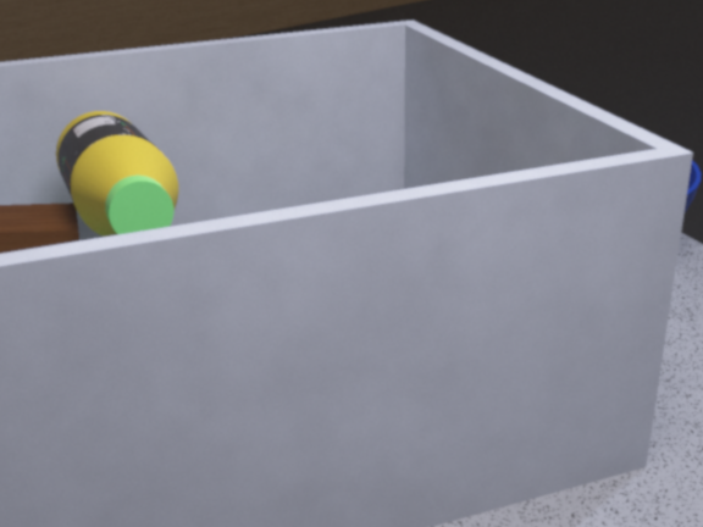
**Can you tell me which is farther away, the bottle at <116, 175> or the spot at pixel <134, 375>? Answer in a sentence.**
Of the pair the bottle at <116, 175> and the spot at pixel <134, 375>, the one farther out is the bottle at <116, 175>.

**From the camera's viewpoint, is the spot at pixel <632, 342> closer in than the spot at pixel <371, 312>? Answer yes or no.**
no

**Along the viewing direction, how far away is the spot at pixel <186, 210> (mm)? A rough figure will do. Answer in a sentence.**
In this image, the depth of the spot at pixel <186, 210> is roughly 647 mm.

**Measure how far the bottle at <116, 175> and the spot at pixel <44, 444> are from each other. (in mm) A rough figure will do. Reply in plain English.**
Straight-line distance, the bottle at <116, 175> to the spot at pixel <44, 444>: 146 mm.

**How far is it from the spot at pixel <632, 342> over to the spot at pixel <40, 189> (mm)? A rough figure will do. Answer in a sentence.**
From the spot at pixel <632, 342> to the spot at pixel <40, 189> it is 382 mm.

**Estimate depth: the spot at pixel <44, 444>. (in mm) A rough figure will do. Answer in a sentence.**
The z-distance from the camera to the spot at pixel <44, 444> is 353 mm.

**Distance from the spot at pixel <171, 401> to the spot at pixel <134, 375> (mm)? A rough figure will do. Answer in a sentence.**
A string stretched from the spot at pixel <134, 375> to the spot at pixel <171, 401> would measure 20 mm.

